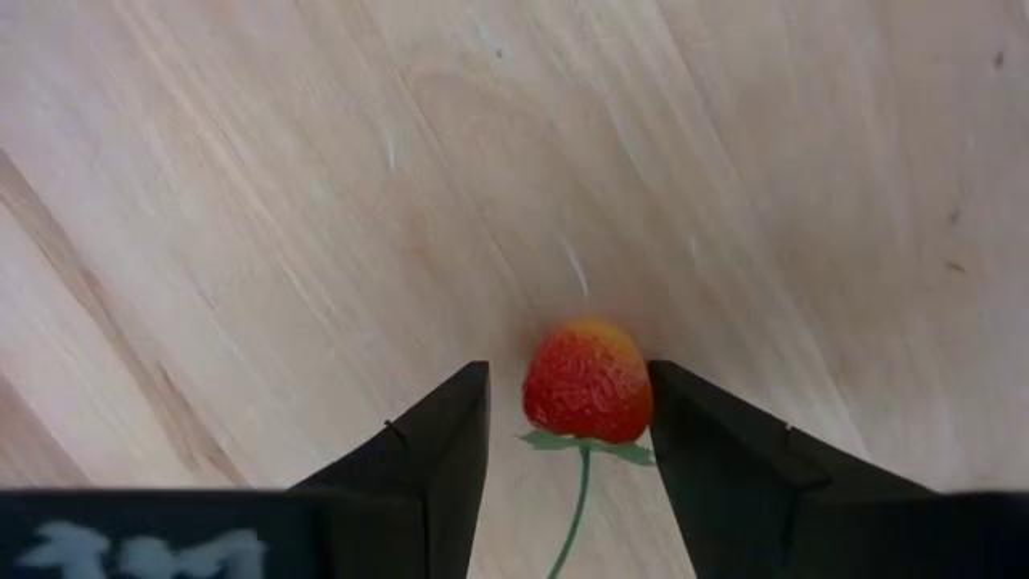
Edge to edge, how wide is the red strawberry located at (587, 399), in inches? roughly 1 inch
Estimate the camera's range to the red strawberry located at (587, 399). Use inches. roughly 4 inches
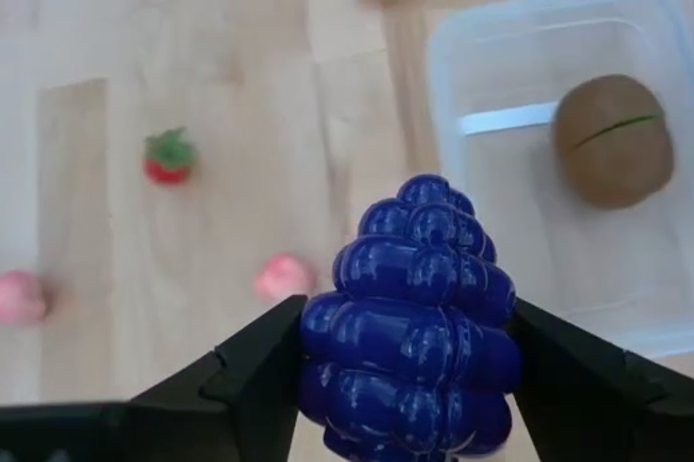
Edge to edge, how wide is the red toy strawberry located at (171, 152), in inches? roughly 1 inch
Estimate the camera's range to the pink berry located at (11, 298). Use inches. roughly 9 inches
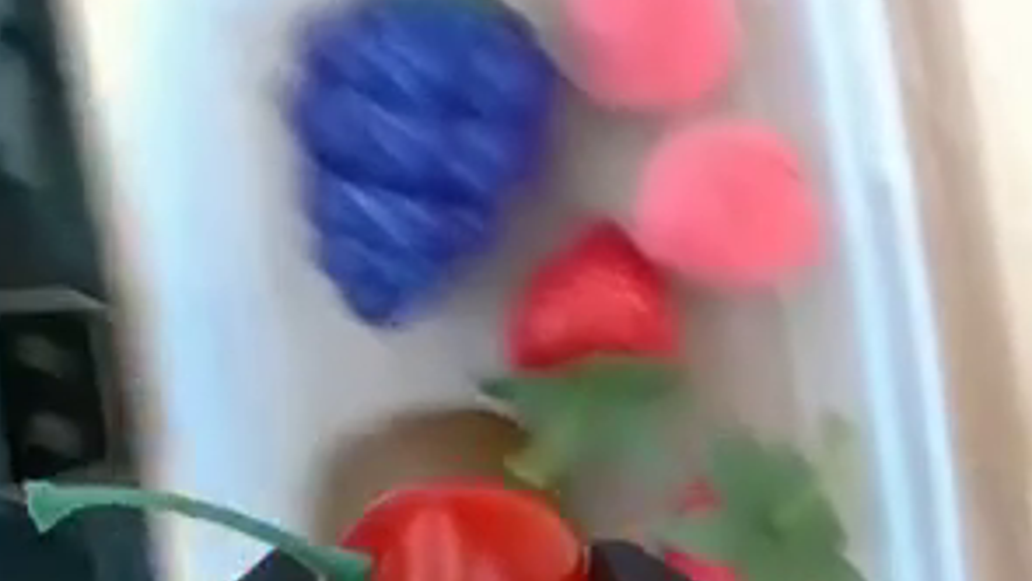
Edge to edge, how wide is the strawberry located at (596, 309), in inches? roughly 1 inch
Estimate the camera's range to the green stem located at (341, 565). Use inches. roughly 4 inches
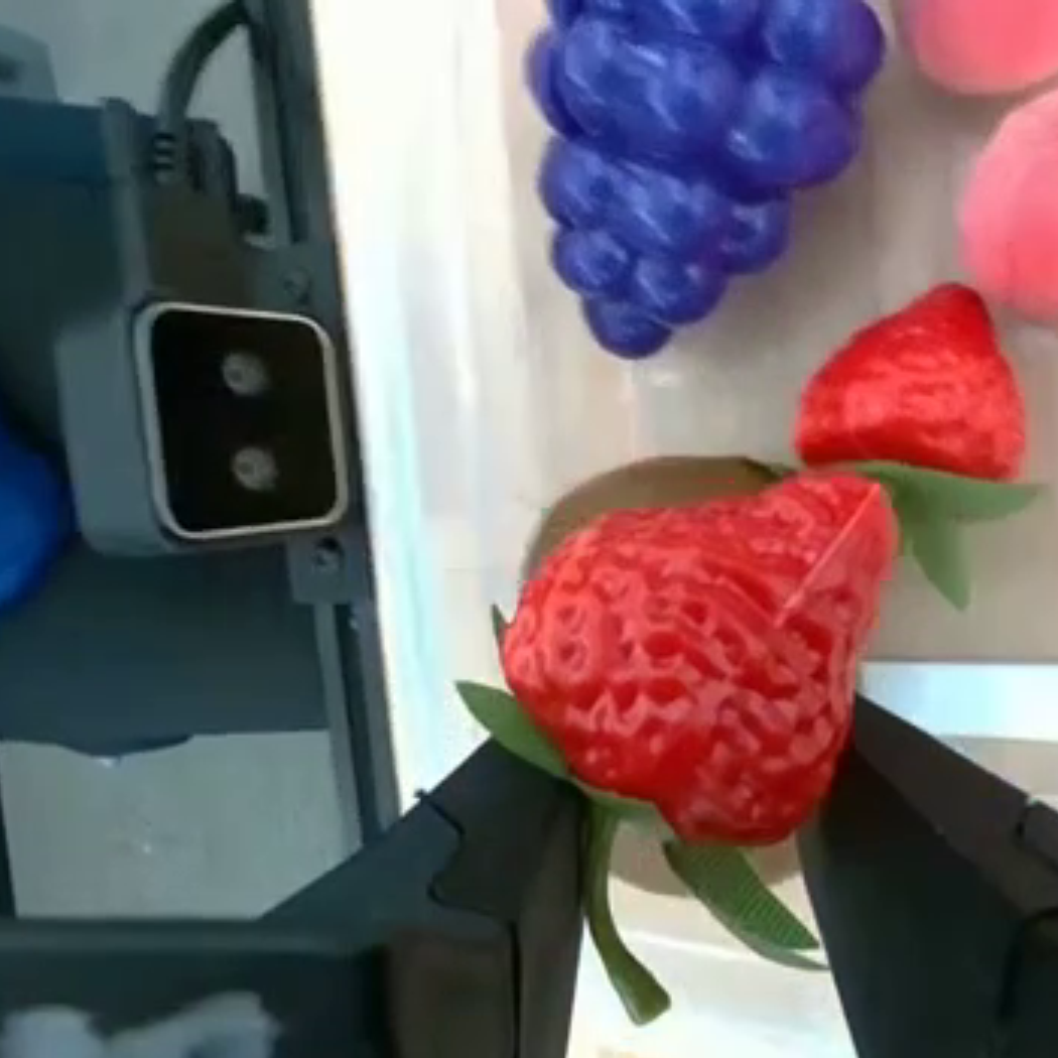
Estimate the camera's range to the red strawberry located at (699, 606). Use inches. roughly 3 inches
